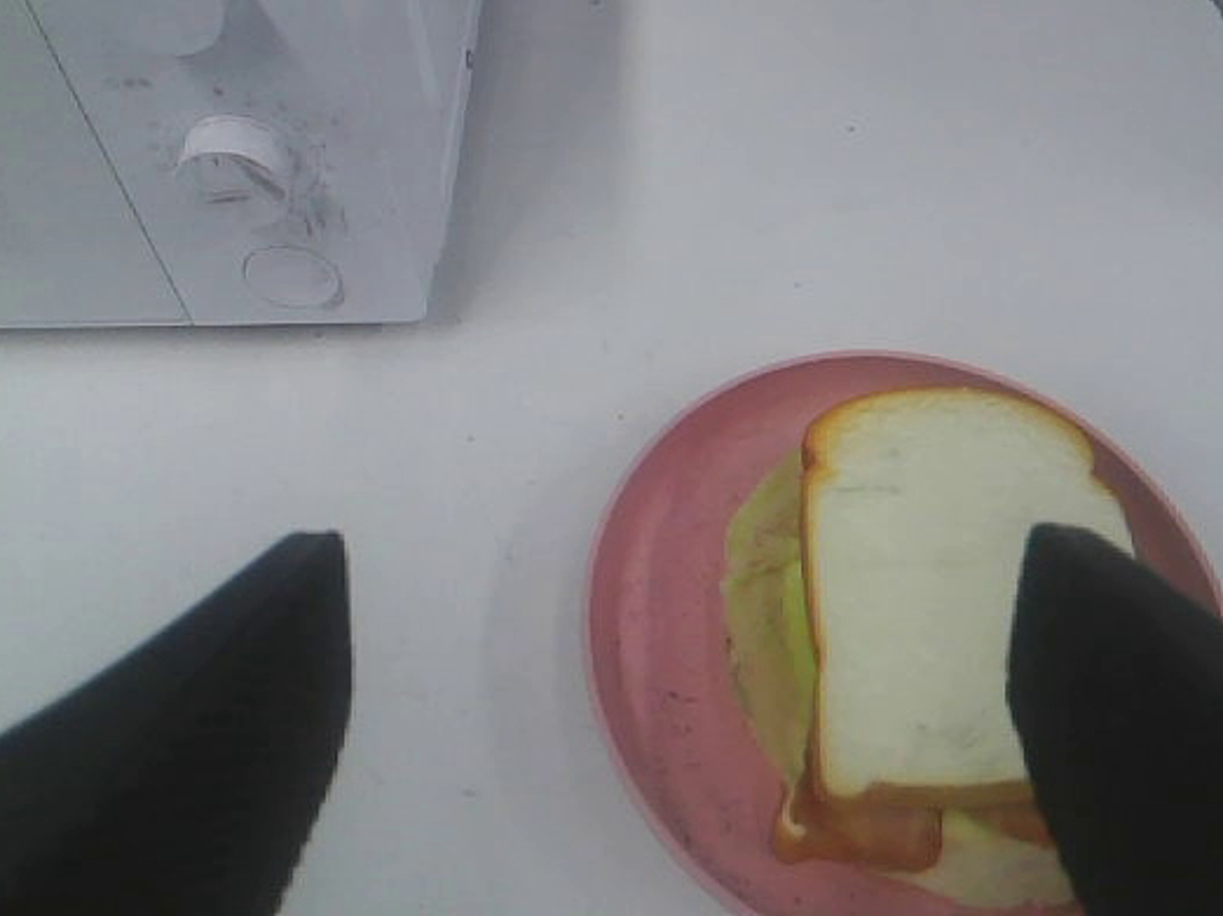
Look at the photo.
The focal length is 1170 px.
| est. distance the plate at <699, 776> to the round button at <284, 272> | 235 millimeters |
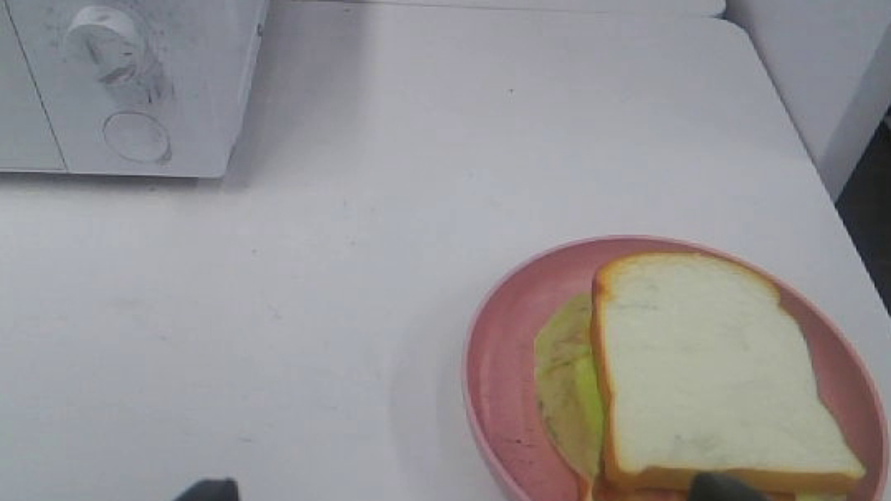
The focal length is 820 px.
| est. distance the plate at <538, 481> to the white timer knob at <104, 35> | 307 millimeters |
